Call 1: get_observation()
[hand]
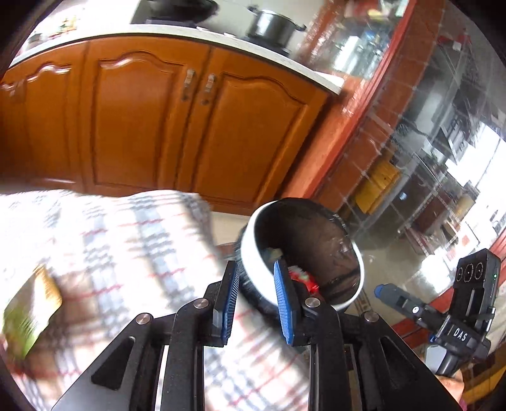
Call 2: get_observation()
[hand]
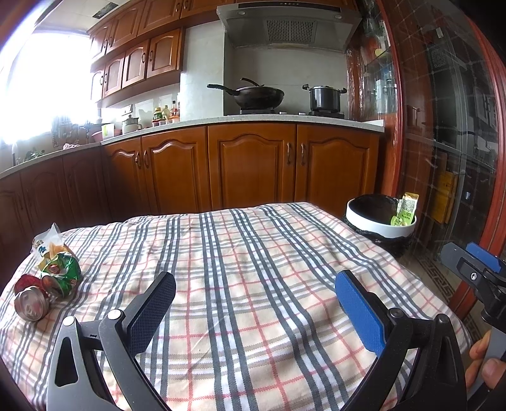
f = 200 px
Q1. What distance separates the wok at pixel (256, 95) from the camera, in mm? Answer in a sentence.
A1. It's 1004 mm away.

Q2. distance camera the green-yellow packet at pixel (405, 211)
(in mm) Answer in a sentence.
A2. The green-yellow packet at pixel (405, 211) sits about 417 mm away.

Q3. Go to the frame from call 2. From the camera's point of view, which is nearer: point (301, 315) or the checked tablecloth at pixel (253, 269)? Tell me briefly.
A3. Should be point (301, 315).

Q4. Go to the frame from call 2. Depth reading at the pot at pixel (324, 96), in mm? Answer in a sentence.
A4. I'd estimate 1002 mm.

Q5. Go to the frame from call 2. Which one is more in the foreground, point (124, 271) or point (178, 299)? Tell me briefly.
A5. Should be point (178, 299).

